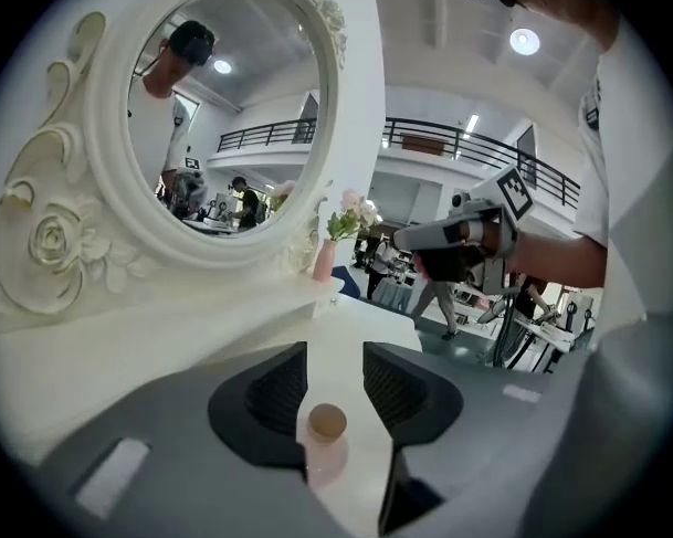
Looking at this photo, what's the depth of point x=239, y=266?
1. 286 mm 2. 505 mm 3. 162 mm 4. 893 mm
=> 1
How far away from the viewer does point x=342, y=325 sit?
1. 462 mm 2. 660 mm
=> 1
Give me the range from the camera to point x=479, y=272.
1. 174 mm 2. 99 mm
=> 1
